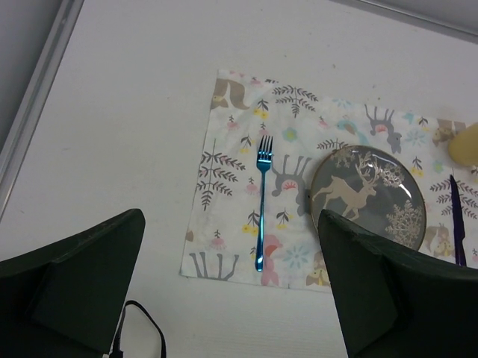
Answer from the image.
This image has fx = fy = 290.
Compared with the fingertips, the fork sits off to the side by 4.5 cm to the right.
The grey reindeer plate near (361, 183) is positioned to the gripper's right.
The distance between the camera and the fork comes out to 47.9 cm.
